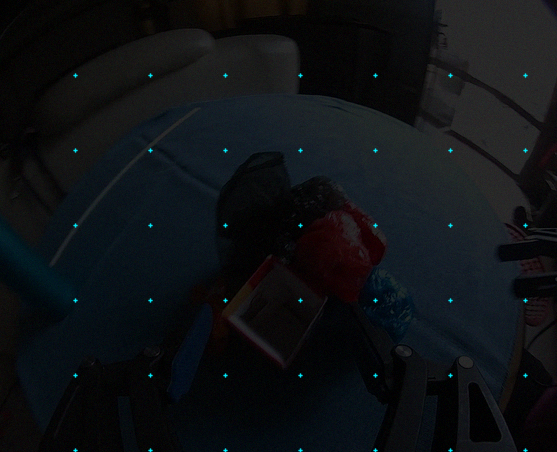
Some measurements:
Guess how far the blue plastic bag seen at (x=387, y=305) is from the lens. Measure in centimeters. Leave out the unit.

14.6

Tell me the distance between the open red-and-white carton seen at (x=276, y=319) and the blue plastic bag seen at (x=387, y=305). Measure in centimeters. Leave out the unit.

8.0

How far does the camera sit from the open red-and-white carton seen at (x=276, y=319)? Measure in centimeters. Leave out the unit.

14.2

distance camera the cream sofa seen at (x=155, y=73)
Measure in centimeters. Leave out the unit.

46.5

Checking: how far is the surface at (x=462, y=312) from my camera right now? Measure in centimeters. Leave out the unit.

18.0

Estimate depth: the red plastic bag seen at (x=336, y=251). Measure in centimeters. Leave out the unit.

14.3

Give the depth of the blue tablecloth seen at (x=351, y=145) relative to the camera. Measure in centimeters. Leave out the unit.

37.5

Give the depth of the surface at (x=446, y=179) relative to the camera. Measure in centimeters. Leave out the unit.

31.7

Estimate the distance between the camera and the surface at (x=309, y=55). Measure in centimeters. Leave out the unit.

168.9

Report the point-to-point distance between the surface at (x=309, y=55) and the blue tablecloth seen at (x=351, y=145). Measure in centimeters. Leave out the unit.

195.0

